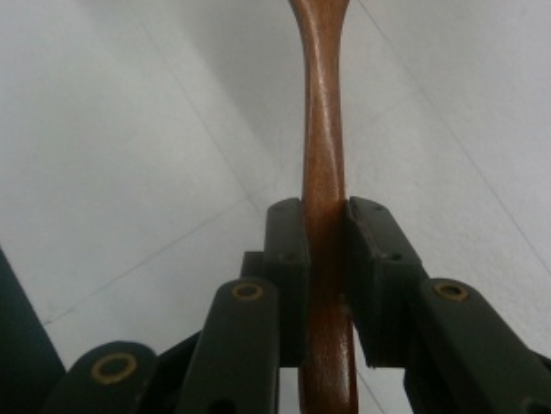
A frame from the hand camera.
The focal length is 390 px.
- What's the distance from my viewpoint to the point at (423, 143) in cm?
- 17.0 cm
- Distance of the point at (189, 122) from camera < 8 cm?
- No
- Kindly provide the distance between the point at (170, 157) and the point at (430, 154). Answer in cm.
- 11.7 cm
- Based on this photo, what's the distance between the point at (189, 122) and the point at (423, 143) in cm?
- 10.6 cm
- For the log: distance between the point at (229, 252) and the point at (41, 93) in cm?
- 11.6 cm
- At what distance from the camera does the point at (170, 157) appear in cm?
- 17.8 cm
